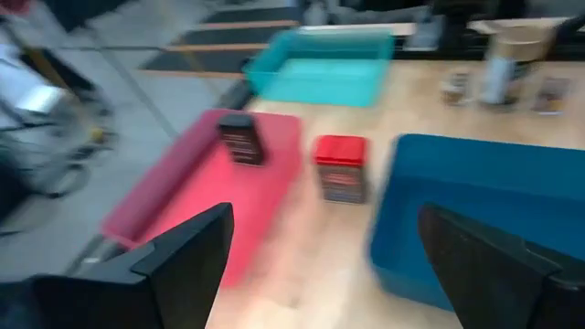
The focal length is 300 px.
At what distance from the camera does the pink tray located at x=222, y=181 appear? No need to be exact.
Depth: 18in.
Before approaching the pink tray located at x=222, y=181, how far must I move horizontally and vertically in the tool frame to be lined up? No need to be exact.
Go 5in to the left and 5in down.
